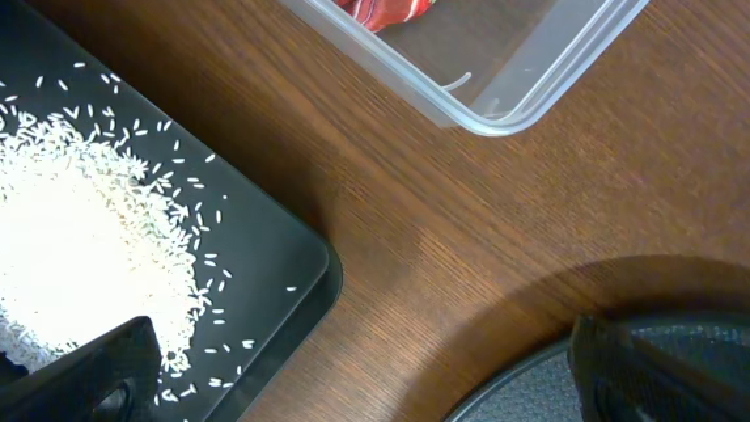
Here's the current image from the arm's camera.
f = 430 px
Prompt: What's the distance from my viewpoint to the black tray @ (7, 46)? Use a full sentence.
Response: Along the camera's viewing axis, the black tray @ (7, 46) is 0.236 metres out.

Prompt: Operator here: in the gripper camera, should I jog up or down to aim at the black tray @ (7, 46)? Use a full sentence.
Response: In my own camera frame, to point at the black tray @ (7, 46) I have to go up.

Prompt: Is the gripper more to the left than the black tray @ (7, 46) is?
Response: no

